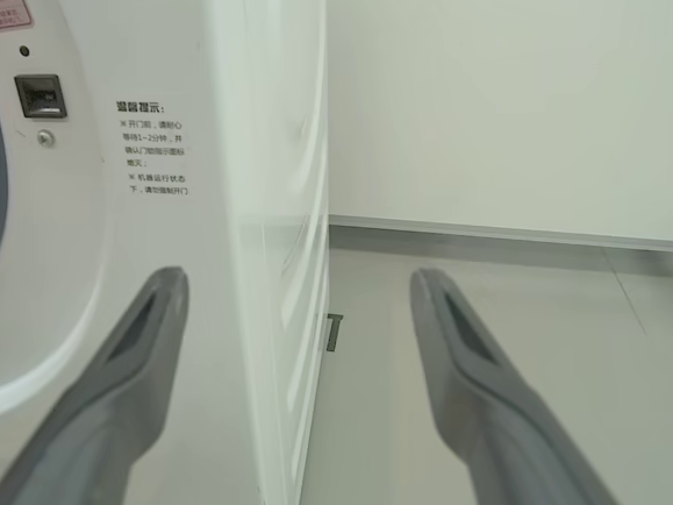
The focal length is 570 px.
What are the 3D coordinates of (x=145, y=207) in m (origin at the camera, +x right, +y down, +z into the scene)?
(-0.089, -0.021, 0.258)

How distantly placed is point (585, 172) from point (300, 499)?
22.99 inches

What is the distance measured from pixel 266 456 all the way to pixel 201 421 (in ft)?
0.19

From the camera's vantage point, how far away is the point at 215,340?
30.1 centimetres

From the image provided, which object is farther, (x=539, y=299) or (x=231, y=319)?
(x=539, y=299)

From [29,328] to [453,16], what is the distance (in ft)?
2.05

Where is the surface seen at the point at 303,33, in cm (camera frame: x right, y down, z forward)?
(-2.5, -16.4, 42.3)

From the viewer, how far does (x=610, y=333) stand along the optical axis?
2.697 ft

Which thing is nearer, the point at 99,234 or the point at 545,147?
the point at 99,234

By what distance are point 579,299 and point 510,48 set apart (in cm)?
38.0

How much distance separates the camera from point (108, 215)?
0.859 feet

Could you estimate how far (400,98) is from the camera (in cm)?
79.7

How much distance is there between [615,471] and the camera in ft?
2.07

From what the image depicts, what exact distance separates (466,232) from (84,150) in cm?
72.4

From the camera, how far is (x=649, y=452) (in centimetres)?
65.6

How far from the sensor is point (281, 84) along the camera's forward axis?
0.35m

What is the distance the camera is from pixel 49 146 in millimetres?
262

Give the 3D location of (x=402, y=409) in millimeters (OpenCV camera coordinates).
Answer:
(75, 182, 689)

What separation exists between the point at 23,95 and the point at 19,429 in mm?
223

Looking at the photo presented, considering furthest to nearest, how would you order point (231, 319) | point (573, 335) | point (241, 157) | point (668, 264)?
1. point (668, 264)
2. point (573, 335)
3. point (231, 319)
4. point (241, 157)

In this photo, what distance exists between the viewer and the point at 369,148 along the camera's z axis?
84.5cm

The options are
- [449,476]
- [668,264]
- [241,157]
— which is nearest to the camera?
[241,157]

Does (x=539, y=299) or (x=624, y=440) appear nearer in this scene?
(x=624, y=440)
